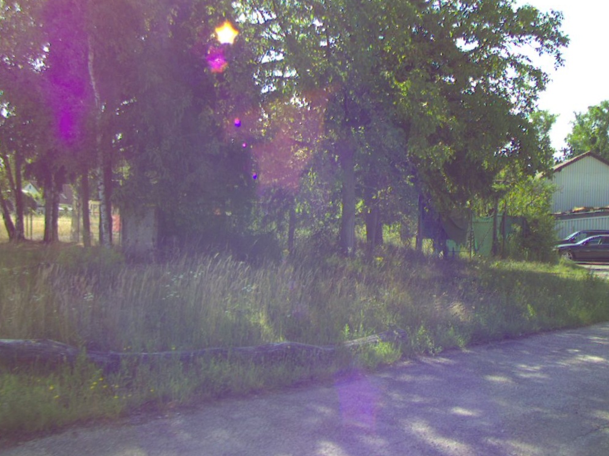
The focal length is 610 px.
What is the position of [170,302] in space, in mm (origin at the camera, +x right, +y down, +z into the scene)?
(-1595, 848, 7132)

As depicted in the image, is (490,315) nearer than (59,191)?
Yes

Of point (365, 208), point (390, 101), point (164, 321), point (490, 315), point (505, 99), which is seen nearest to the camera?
point (164, 321)

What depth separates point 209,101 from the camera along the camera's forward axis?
14321mm

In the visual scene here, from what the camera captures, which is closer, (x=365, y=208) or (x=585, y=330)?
(x=585, y=330)

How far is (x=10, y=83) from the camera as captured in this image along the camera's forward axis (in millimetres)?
12180

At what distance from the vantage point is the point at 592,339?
9000 millimetres

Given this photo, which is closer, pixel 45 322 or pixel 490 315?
pixel 45 322

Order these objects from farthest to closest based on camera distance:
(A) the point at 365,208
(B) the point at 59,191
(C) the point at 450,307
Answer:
1. (B) the point at 59,191
2. (A) the point at 365,208
3. (C) the point at 450,307

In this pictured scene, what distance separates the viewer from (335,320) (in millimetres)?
7976

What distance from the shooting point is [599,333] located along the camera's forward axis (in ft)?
31.1

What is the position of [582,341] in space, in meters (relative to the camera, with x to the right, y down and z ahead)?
(3.88, 1.54, 8.76)

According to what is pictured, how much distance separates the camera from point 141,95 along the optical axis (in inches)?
526

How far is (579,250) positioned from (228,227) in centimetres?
2240

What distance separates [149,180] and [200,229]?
221cm

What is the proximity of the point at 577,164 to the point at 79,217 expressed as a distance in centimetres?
4406

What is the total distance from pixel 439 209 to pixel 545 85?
17.2 feet

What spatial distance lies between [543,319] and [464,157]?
7.98 m

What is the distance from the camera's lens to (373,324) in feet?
27.3

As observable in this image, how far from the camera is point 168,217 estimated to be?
1387cm

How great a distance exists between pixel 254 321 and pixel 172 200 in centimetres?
730

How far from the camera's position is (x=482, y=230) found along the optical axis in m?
24.4

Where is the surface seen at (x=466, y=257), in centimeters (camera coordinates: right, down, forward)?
(532, 95, 2042)
